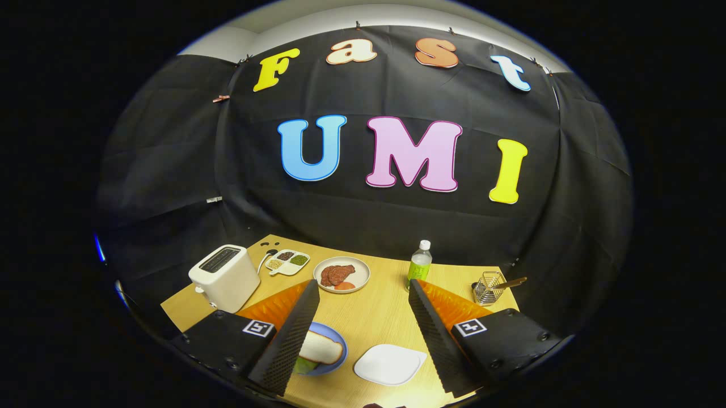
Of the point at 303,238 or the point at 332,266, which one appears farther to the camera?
the point at 303,238

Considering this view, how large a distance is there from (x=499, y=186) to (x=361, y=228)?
2.007 ft

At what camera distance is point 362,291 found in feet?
1.80

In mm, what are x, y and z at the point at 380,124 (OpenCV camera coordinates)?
(46, -365, 614)

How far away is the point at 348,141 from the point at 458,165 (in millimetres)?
426

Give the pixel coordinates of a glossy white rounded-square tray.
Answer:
(389,364)

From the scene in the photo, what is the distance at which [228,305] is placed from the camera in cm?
33.2

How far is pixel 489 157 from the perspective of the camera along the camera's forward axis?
572 millimetres

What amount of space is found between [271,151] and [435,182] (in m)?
0.75

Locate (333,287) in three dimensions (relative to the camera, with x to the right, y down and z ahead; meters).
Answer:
(-0.115, 0.285, 0.557)

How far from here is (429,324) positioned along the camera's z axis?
3.60 inches

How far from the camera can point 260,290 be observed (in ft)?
1.59

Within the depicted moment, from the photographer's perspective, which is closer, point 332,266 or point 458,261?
point 332,266

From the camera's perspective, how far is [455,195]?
2.147 ft

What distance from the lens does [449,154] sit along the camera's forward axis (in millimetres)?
601

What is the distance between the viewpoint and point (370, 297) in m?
0.52

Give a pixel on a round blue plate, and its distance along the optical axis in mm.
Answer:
(340,340), 335 mm

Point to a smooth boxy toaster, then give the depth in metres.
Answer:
(224, 277), 0.348 metres

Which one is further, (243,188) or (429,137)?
(243,188)

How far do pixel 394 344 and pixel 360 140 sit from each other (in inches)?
29.70
